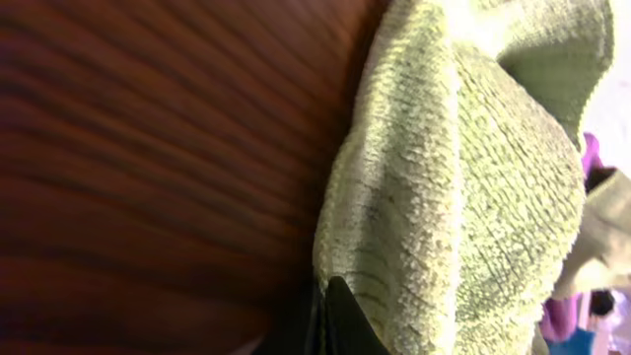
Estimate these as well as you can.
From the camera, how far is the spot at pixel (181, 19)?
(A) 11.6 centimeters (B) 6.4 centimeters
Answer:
(B) 6.4 centimeters
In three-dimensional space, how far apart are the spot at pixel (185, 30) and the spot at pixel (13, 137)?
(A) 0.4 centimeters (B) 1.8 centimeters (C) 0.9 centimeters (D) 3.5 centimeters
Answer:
(D) 3.5 centimeters
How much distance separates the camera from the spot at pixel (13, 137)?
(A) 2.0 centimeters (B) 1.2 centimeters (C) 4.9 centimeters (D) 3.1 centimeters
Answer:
(C) 4.9 centimeters
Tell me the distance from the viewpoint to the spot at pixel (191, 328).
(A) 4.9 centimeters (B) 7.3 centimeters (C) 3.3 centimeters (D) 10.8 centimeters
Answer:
(B) 7.3 centimeters
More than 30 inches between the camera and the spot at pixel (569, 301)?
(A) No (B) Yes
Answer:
(A) No
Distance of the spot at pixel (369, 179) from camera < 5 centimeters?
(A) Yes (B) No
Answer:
(B) No
